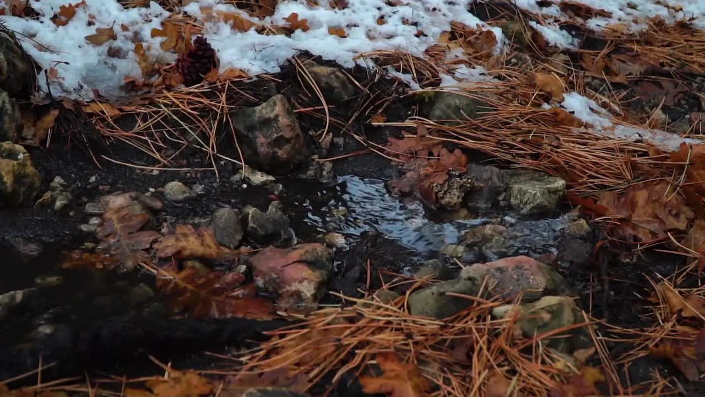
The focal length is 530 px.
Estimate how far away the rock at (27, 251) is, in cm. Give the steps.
Endpoints: (10, 237), (30, 260)
True span ≈ 10.4 cm
Span in pixels = √((30 - 10)² + (260 - 237)²) = 30 px
Distance from the camera = focal length · true span / span in pixels = 530 · 10.4 / 30 = 183.7 cm
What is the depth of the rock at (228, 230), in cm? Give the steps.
Endpoints: (228, 207), (228, 247)
True span ≈ 14.8 cm
Span in pixels = 247 - 207 = 40 px
Distance from the camera = focal length · true span / span in pixels = 530 · 14.8 / 40 = 196.1 cm
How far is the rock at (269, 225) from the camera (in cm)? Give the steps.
Endpoints: (245, 230), (293, 230)
True span ≈ 17.9 cm
Span in pixels = 293 - 245 = 48 px
Distance from the camera = focal length · true span / span in pixels = 530 · 17.9 / 48 = 197.6 cm
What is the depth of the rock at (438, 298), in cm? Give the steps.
Endpoints: (408, 311), (478, 288)
True span ≈ 23.1 cm
Span in pixels = √((478 - 408)² + (311 - 288)²) = 74 px
Distance from the camera = focal length · true span / span in pixels = 530 · 23.1 / 74 = 165.4 cm
